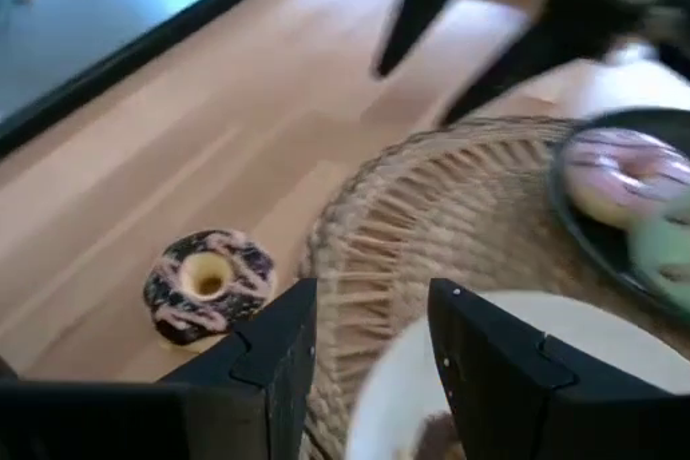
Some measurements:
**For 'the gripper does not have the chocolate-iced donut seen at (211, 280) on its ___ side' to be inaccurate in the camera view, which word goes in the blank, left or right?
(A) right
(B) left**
B

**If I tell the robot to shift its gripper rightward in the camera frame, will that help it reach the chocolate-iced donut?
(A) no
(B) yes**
A

